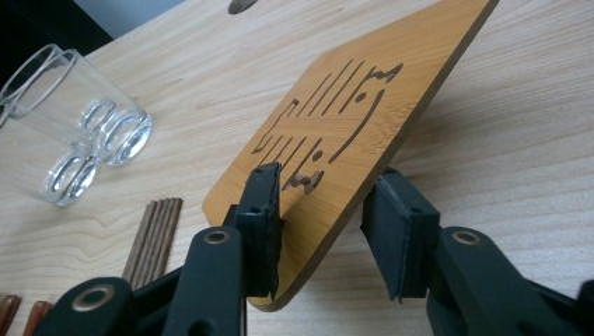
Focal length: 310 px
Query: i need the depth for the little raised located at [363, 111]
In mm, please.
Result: About 101mm.
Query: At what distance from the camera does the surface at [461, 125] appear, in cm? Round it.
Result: It's 15cm away.
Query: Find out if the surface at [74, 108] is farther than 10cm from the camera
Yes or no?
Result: Yes
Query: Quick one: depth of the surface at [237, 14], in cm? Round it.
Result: Close to 34cm.
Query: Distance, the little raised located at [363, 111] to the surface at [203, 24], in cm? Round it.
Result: Roughly 33cm in a straight line.
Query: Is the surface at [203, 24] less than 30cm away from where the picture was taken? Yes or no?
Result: No
